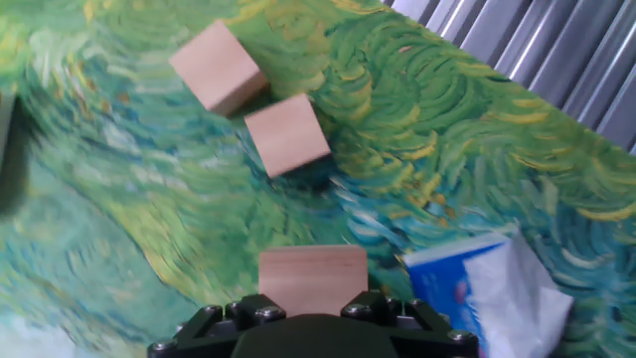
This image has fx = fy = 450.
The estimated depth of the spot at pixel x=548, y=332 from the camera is 402mm.
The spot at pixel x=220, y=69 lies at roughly 403mm from the camera.
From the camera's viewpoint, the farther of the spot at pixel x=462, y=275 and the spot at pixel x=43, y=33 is the spot at pixel x=43, y=33.
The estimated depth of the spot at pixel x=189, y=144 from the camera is 464mm.
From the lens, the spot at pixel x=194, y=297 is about 462mm away.
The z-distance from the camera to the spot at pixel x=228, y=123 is 462mm.
